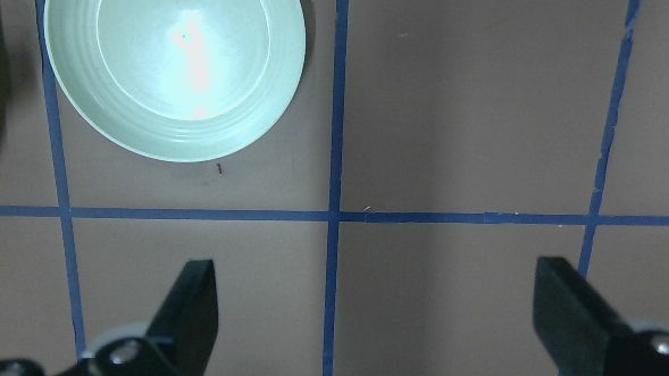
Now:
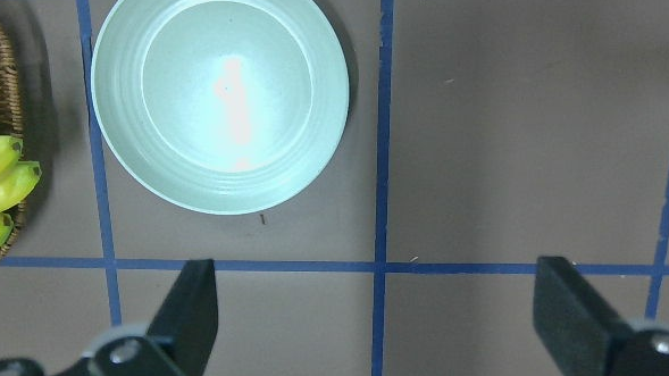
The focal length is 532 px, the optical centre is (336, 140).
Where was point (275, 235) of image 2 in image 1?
[232, 184]
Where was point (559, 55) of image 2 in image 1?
[508, 12]
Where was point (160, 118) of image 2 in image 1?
[116, 65]
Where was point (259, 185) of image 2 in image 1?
[216, 134]
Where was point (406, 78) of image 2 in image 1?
[361, 31]
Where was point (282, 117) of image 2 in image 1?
[239, 66]
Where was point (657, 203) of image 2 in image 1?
[594, 157]
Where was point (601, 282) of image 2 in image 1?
[541, 231]
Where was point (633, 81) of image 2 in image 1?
[576, 39]
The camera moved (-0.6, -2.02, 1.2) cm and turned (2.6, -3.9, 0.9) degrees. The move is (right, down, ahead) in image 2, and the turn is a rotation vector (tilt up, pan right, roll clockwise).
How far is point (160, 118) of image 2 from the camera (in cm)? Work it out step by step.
Same point in image 1: (116, 65)
Lens distortion: small
Without the rotation = (116, 65) rotated by (-2.6, 3.9, -0.9) degrees = (157, 94)
Parallax in y = 94 - 118 = -24 px
Pixels from centre = 94 - 140 = -46 px
Depth = (focal length * move down - pixels from centre * move ahead) / parallax = (532 * (-2.02) - (-46) * 1.2) / (-24) = (-1074.64 - (-55.2)) / (-24) = -1019.44 / (-24) = 42.5 cm
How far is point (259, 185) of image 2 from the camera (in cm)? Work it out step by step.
Same point in image 1: (216, 134)
Lens distortion: small
Without the rotation = (216, 134) rotated by (-2.6, 3.9, -0.9) degrees = (254, 160)
Parallax in y = 160 - 185 = -25 px
Pixels from centre = 160 - 140 = 20 px
Depth = (focal length * move down - pixels from centre * move ahead) / parallax = (532 * (-2.02) - 20 * 1.2) / (-25) = (-1074.64 - 24) / (-25) = -1098.64 / (-25) = 43.9 cm
